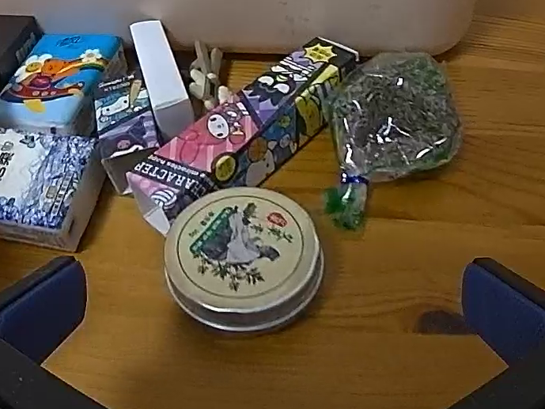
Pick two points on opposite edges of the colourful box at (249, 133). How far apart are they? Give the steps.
Real size ≈ 3.4 cm
Edges: (226, 102), (275, 169)
Size in pixels = √((275 - 226)² + (169 - 102)²) = 83 px
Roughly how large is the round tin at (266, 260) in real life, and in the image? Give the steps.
Real size ≈ 5.2 cm
Edges: (164, 260), (323, 260)
Size in pixels = 323 - 164 = 159 px
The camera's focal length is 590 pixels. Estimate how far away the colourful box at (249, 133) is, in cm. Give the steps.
Depth = focal length · real size / size in pixels = 590 · 3.4 / 83 = 24.2 cm
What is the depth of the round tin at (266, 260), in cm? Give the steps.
Depth = focal length · real size / size in pixels = 590 · 5.2 / 159 = 19.3 cm
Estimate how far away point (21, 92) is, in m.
0.252
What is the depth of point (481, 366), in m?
0.181
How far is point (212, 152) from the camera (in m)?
0.223
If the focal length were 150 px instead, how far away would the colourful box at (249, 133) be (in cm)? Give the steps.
Depth = focal length · real size / size in pixels = 150 · 3.4 / 83 = 6.1 cm
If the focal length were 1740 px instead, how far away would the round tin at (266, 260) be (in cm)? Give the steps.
Depth = focal length · real size / size in pixels = 1740 · 5.2 / 159 = 56.9 cm
